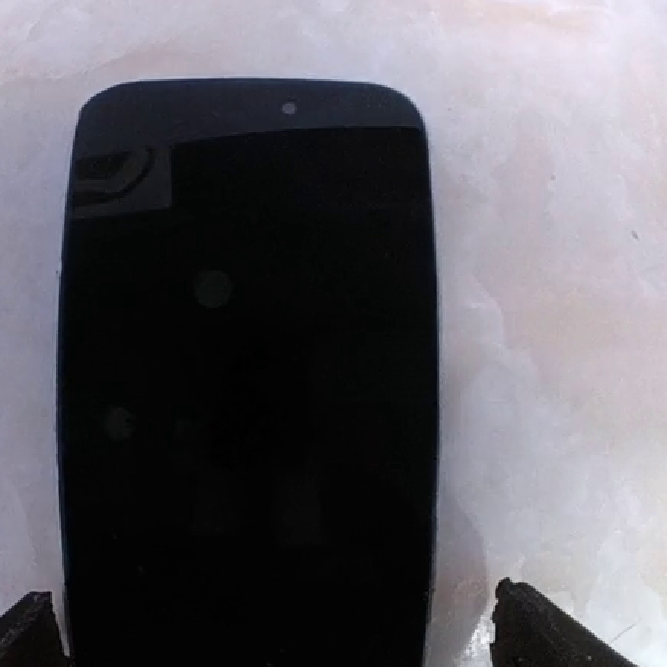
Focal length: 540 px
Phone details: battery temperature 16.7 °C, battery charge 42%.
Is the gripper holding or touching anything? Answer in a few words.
It doesn't appear to be holding anything
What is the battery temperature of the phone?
The phone's battery temperature is 16.7 °C.
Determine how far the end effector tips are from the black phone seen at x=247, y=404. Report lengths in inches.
1.7 inches away.
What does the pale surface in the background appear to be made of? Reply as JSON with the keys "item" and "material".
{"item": "pale surface", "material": "marble or marble-look stone"}
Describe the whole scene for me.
A dark, rounded-corner phone with its screen off lies on a pale, marble-patterned surface, with its lower end cut off by the edge of the photo. Faint reflections show on the glass. Two dark gripper fingertips poke in at the bottom corners.
